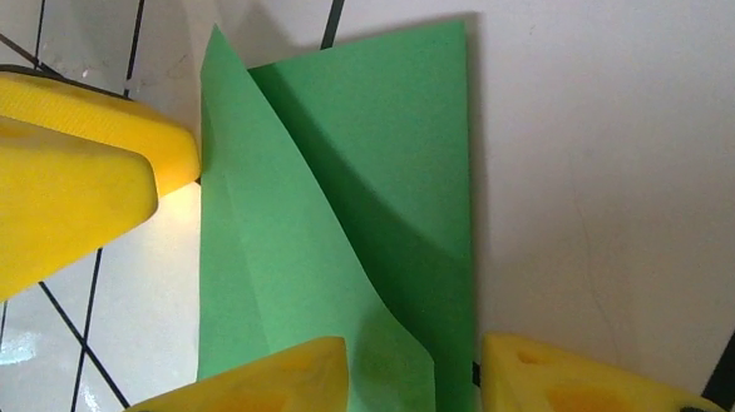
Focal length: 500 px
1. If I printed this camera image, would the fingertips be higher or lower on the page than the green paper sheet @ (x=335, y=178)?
lower
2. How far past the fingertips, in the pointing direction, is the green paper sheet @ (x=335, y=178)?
approx. 3.7 cm
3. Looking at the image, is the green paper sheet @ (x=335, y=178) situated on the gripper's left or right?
left
